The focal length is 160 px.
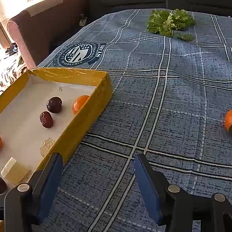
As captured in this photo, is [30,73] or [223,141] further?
[30,73]

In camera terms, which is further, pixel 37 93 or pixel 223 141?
pixel 37 93

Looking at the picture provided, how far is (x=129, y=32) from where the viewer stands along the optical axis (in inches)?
17.00

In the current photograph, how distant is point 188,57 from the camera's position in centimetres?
29.6

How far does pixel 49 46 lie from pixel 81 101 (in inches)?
53.89

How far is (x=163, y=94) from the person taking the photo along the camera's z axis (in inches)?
9.94

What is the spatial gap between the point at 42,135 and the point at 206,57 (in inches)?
13.11

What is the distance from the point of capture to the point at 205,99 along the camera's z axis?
0.719ft

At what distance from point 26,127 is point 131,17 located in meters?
0.524

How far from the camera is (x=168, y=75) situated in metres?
0.268

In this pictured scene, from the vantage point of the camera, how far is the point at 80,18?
1483 mm

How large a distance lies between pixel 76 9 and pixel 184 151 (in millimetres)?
1782

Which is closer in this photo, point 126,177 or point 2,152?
point 126,177

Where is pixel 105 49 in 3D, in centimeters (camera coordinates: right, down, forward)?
(-2.4, -16.4, 37.9)

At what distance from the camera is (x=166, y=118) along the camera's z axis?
0.727ft

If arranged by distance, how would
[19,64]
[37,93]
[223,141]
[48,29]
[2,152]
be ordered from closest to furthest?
[223,141], [2,152], [37,93], [48,29], [19,64]

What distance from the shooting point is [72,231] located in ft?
0.463

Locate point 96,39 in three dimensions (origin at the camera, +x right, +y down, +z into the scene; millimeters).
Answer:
(-57, -235, 459)

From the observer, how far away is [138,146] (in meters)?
0.202

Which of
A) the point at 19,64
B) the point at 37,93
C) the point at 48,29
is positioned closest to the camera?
the point at 37,93

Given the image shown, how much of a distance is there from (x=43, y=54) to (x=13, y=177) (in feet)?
4.574

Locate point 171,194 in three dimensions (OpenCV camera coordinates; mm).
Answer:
(28, 39, 71)

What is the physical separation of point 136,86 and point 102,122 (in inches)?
3.55
